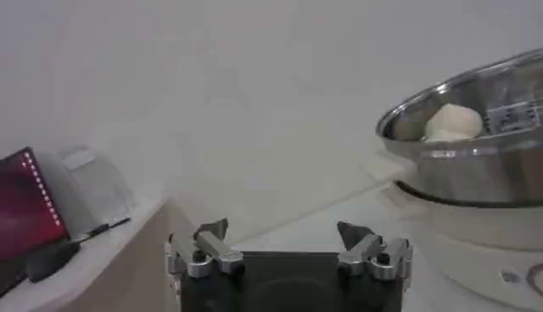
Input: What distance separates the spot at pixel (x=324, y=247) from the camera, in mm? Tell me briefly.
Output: Close to 582 mm.
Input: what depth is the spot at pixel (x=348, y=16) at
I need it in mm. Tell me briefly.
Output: 590 mm from the camera.
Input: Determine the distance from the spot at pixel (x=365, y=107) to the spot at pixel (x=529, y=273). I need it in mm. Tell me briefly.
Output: Somewhere around 431 mm.
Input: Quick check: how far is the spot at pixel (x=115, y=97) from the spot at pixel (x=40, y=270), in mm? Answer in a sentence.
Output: The distance is about 386 mm.
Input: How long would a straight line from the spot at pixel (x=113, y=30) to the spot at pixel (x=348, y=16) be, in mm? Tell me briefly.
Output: Roughly 519 mm.
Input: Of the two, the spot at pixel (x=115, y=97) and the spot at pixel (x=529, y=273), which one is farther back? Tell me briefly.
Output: Farther: the spot at pixel (x=115, y=97)
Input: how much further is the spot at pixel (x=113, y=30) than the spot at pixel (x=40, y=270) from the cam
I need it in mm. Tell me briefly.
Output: Just about 110 mm.
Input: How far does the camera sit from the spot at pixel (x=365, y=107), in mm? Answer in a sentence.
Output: It's roughly 648 mm from the lens.
